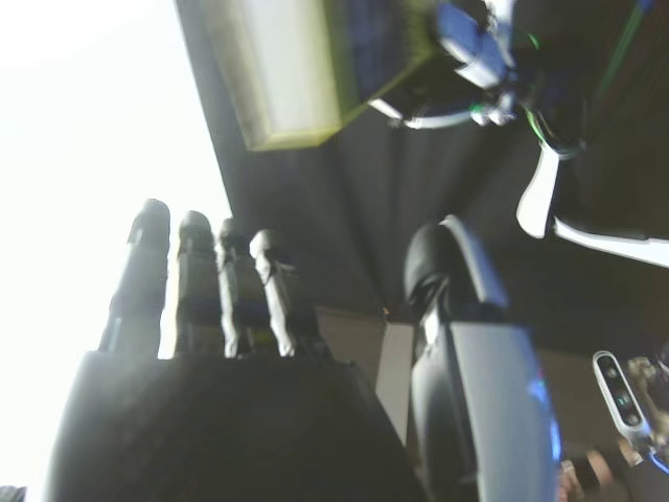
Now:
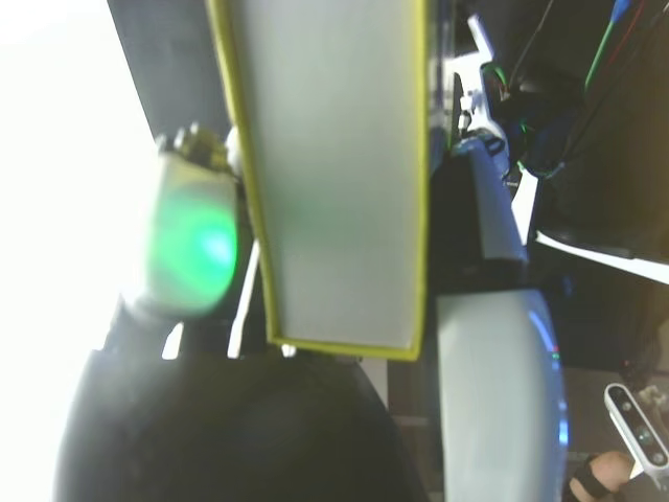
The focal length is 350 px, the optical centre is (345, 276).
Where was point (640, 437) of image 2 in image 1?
[619, 401]
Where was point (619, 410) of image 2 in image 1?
[603, 376]
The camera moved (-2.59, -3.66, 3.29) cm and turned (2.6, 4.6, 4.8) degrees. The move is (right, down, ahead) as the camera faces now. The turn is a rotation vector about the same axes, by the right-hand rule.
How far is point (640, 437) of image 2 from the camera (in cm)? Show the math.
Same point in image 1: (619, 401)
Lens distortion: too large to triangulate
Estimated depth ≈ 32.6 cm
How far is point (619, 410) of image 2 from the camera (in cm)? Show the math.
Same point in image 1: (603, 376)
Lens distortion: too large to triangulate
Estimated depth ≈ 35.2 cm
